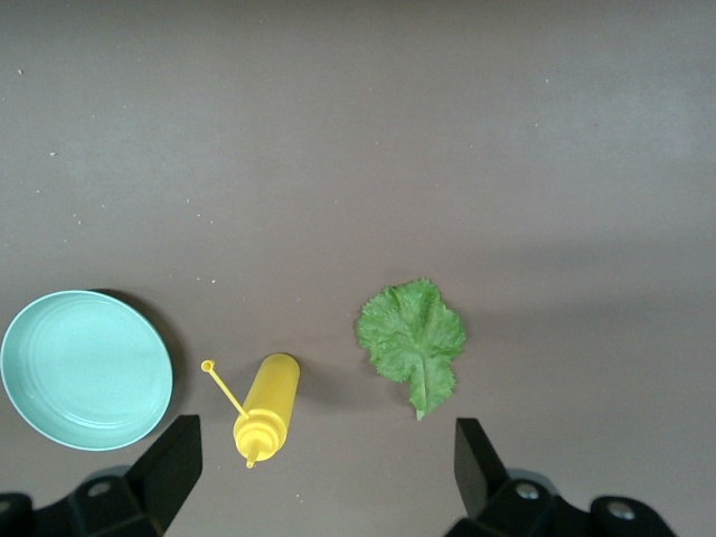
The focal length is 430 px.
point [84, 135] range from camera (cm): 47.4
estimated depth of point [528, 71] (cm): 45.6
camera-to-point [105, 510] distance (cm): 9.7
line length point [385, 52] to point [528, 71] (cm): 15.3
point [521, 339] depth (cm): 51.2
est. distance point [105, 510] to point [84, 135] (cm): 49.4
camera-to-point [144, 273] distance (cm): 50.2
